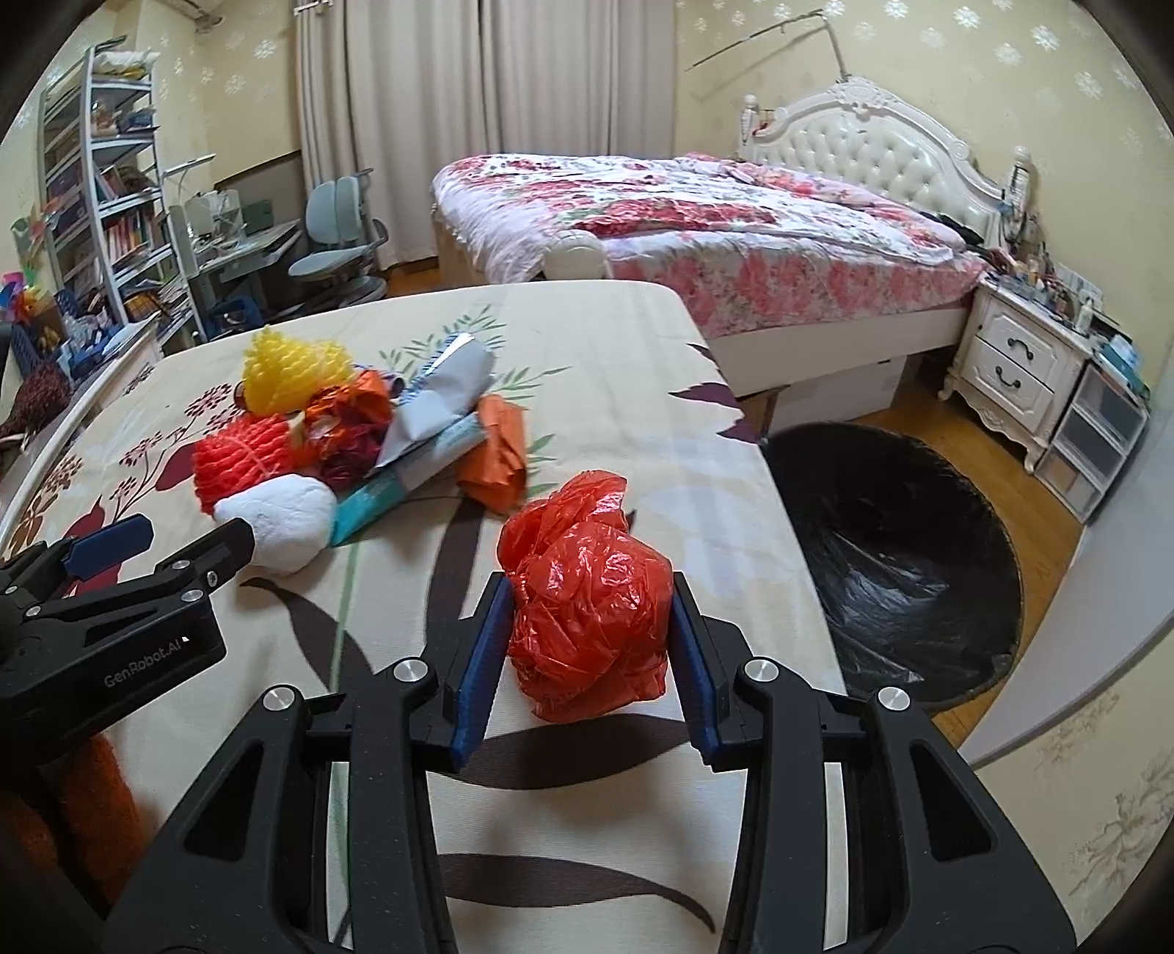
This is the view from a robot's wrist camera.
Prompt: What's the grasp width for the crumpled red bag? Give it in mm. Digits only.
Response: 39

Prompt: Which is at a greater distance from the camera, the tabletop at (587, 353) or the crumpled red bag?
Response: tabletop

